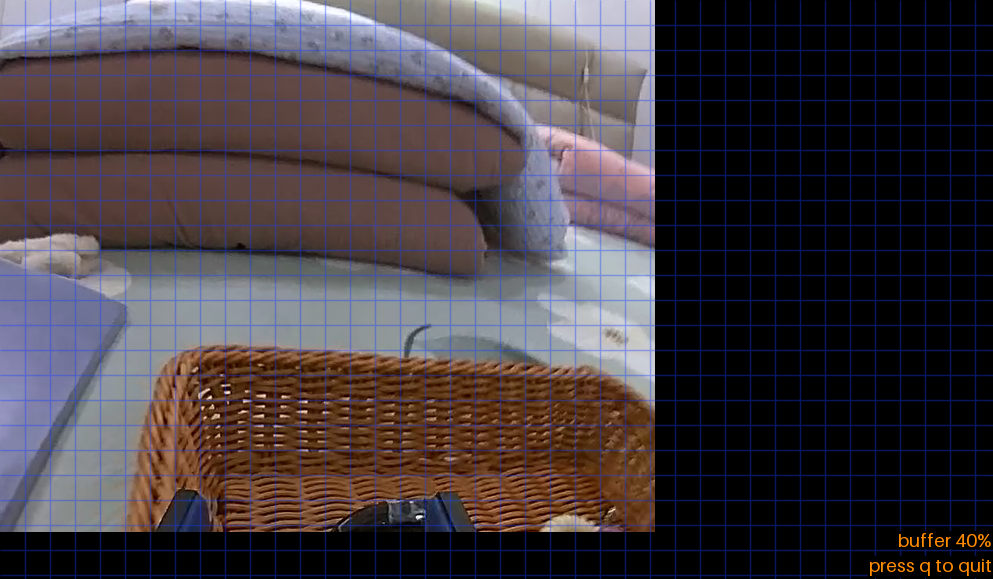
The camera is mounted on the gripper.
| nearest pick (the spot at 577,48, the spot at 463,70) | The spot at 463,70 |
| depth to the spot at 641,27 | 176.6 cm |
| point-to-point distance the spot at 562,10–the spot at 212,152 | 183.8 cm |
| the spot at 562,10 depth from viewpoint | 172.7 cm |
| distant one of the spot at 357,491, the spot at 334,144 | The spot at 334,144 |
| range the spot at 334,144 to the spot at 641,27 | 204.0 cm |
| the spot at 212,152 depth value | 53.8 cm |
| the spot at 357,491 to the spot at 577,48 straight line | 192.6 cm |
